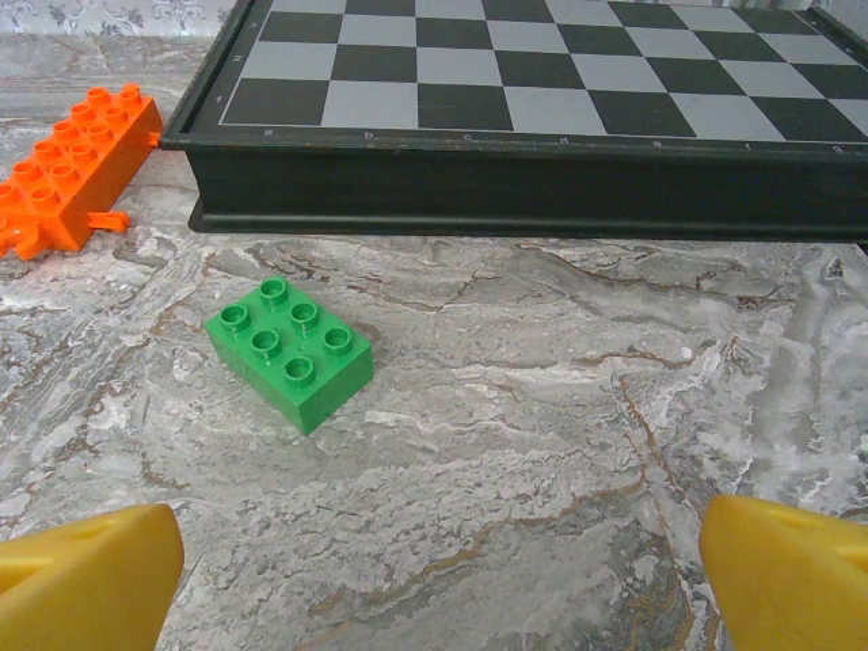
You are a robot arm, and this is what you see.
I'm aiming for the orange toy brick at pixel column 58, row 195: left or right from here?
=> left
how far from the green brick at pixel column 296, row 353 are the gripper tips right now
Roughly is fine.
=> 94 millimetres
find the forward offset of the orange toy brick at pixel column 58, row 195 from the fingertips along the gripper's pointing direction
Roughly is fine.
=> 147 millimetres
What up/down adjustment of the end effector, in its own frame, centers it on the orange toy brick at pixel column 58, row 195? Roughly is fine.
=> up 29 millimetres
